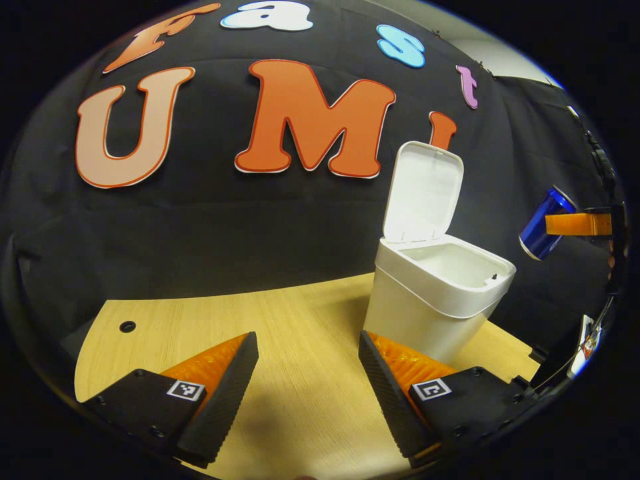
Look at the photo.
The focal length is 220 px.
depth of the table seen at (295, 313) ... 19.3 inches.
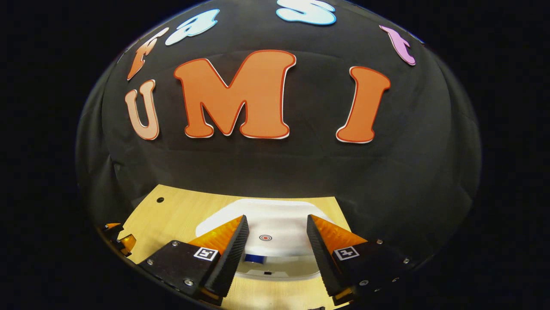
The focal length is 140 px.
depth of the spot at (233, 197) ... 21.4 inches.
